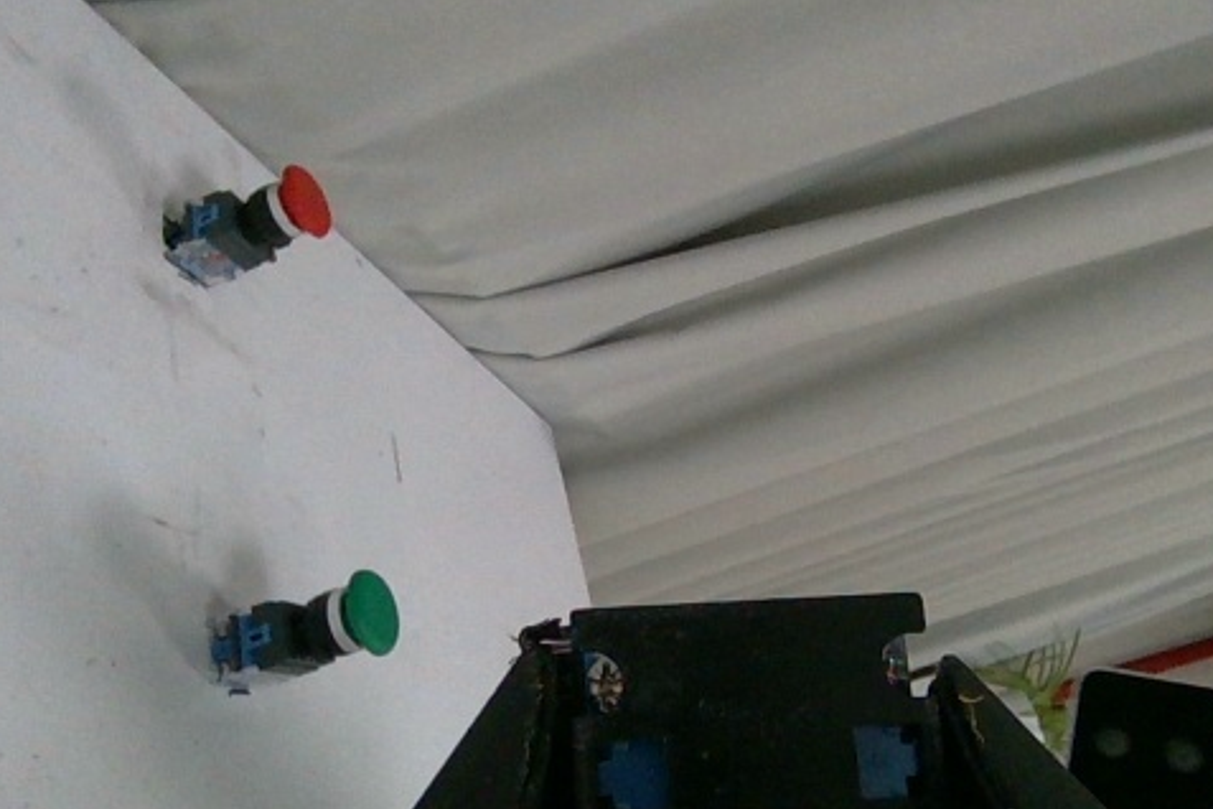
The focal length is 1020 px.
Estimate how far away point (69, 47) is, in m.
0.48
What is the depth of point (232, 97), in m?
0.57
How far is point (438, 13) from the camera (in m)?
0.52
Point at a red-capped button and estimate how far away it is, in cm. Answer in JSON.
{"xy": [301, 194], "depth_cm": 50.5}
